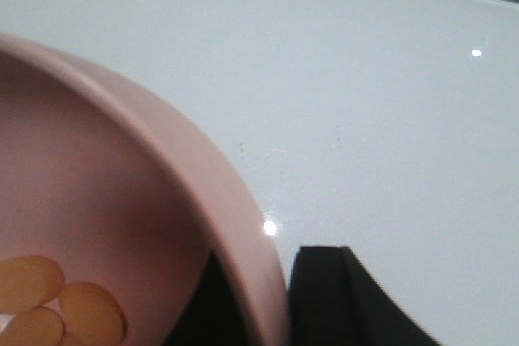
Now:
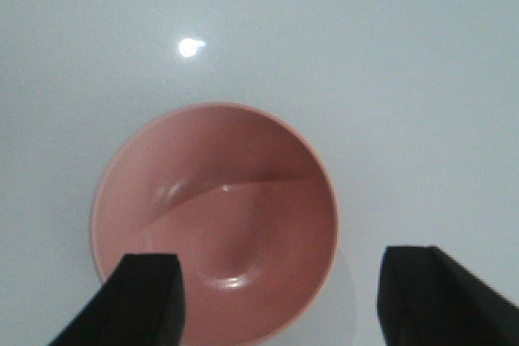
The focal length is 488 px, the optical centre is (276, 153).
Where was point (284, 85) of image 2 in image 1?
out of view
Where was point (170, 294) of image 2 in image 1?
on the gripper
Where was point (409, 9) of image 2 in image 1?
out of view
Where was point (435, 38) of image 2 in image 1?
out of view
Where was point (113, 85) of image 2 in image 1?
out of view
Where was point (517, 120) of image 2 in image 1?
out of view
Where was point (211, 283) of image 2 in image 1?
out of view
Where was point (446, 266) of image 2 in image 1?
on the gripper
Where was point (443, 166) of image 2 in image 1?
out of view
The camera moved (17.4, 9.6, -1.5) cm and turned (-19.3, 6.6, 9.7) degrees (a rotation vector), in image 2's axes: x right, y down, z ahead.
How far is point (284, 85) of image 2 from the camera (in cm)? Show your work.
In image 1: out of view, so can't triangulate
Estimated depth ≈ 36.0 cm
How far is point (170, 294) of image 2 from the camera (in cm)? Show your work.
In image 1: it moves with the camera, so can't triangulate
Estimated depth ≈ 9.6 cm
